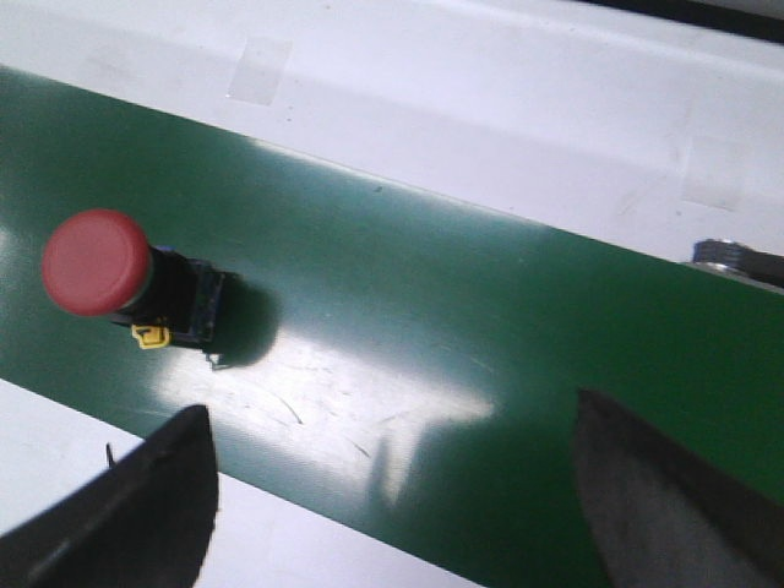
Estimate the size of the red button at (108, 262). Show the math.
Actual span: about 3.5 cm
Edge pixels: (42, 262), (150, 262)
Apparent span = 150 - 42 = 108 px
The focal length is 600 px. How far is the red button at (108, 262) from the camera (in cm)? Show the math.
Depth = focal length * actual span / apparent span = 600 * 3.5 / 108 = 19.4 cm
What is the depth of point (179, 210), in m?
0.289
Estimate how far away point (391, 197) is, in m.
0.276
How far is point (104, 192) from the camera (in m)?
0.297
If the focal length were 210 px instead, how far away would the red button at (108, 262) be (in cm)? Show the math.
Depth = focal length * actual span / apparent span = 210 * 3.5 / 108 = 6.8 cm
